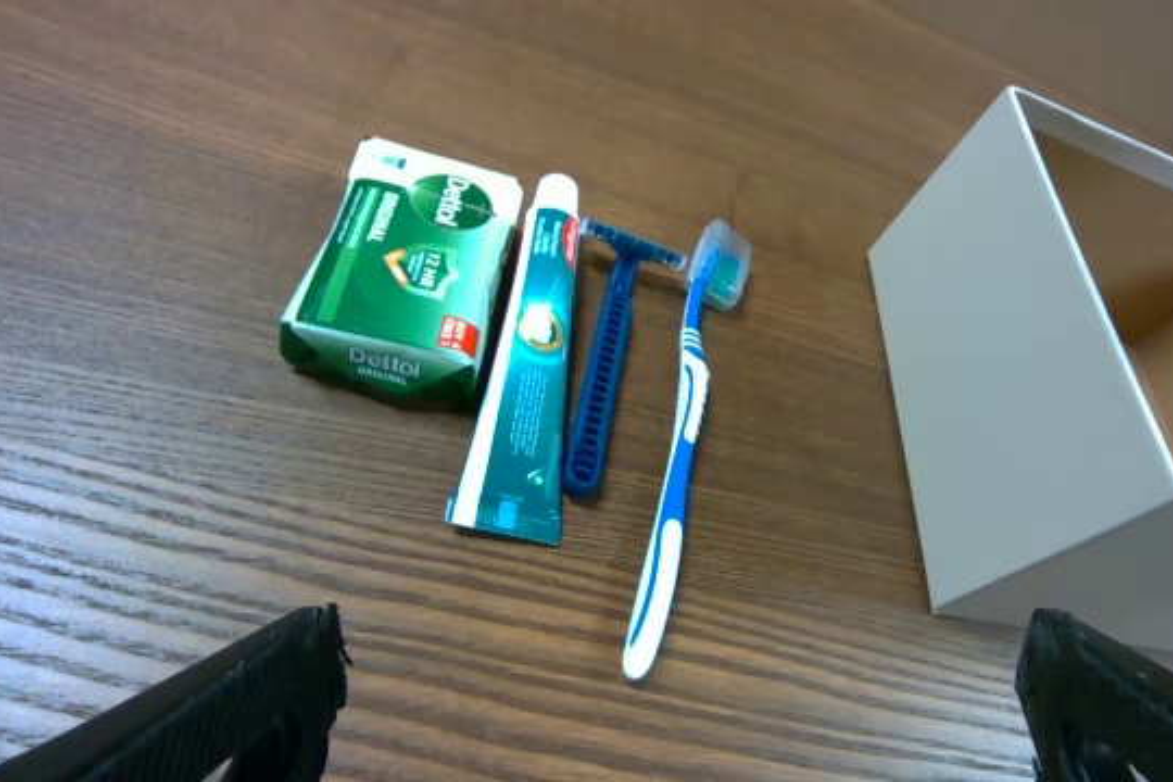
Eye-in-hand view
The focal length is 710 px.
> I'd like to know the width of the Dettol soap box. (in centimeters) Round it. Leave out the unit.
5
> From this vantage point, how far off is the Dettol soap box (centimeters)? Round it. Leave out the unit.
20
